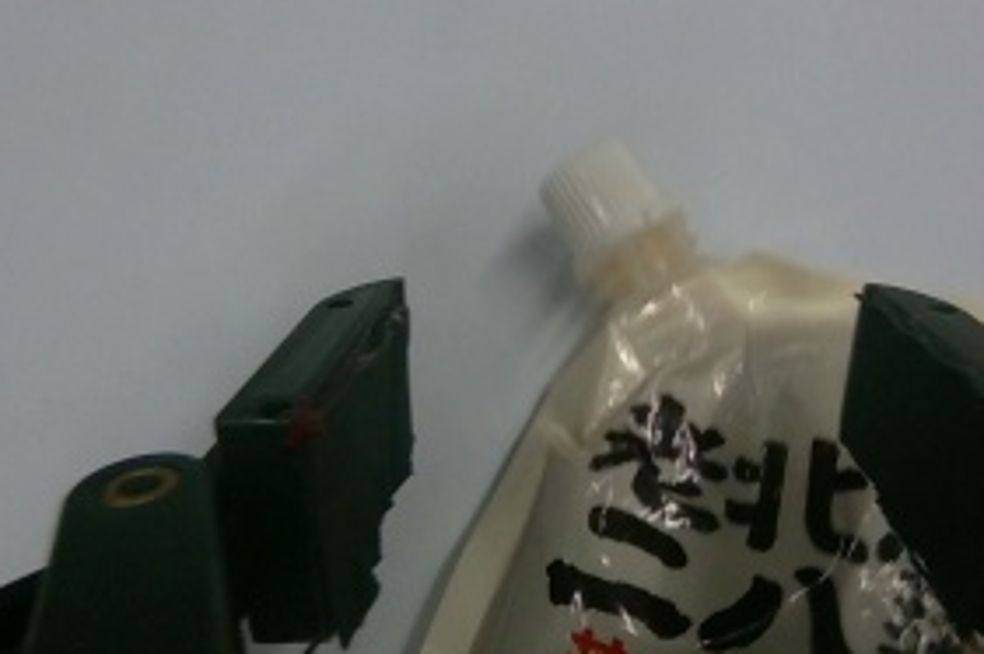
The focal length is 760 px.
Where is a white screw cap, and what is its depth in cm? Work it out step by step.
Location: (600, 194)
Edge pixels: (562, 230), (641, 172)
Size in pixels = sqrt((641 - 562)**2 + (230 - 172)**2) = 98 px
Actual size ~ 1.6 cm
Depth = focal length * actual size / size in pixels = 760 * 1.6 / 98 = 12.4 cm
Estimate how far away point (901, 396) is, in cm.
8.5
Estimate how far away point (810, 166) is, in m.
0.153
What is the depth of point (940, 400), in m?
0.079
